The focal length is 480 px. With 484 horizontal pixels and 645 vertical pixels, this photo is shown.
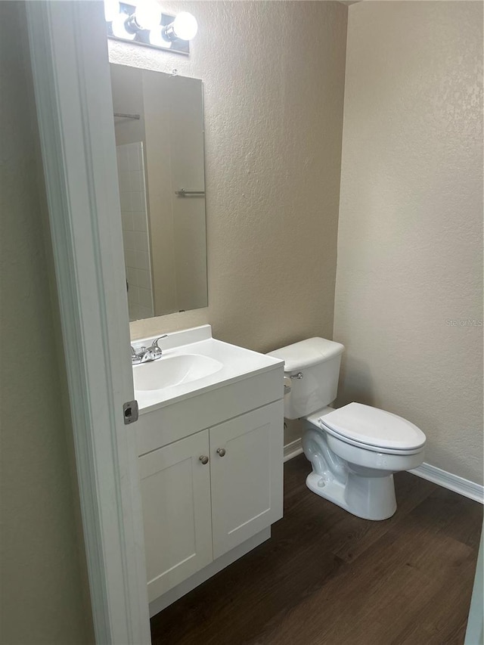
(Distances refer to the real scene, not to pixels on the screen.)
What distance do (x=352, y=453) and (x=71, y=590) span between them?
1264 mm

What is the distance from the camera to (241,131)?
208 cm

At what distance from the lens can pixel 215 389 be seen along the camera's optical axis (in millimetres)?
1620

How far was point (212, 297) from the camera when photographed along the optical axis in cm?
214

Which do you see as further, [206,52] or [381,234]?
[381,234]

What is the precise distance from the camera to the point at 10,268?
3.30 ft

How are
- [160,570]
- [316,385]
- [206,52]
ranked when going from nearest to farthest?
[160,570] < [206,52] < [316,385]

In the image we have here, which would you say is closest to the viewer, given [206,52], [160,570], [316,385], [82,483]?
[82,483]

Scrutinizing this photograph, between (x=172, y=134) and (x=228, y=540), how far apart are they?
61.7 inches

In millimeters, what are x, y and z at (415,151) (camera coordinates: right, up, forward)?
(817, 805, 2264)

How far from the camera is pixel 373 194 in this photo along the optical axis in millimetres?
2471

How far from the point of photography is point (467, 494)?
92.1 inches

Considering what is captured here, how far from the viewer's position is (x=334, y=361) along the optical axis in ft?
7.84

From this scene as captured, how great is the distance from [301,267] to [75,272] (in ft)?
5.49

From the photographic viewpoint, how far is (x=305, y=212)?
96.3 inches

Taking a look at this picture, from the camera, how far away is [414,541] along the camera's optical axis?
6.73ft

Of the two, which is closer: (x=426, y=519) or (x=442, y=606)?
(x=442, y=606)

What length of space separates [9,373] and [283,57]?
186 centimetres

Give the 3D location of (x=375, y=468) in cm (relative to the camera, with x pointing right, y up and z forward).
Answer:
(57, -62, 204)

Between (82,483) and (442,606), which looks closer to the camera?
(82,483)

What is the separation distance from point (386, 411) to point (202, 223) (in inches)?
52.4

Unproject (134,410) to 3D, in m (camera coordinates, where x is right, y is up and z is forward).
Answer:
(-0.25, -0.21, 1.12)

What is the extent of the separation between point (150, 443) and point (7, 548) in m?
0.48
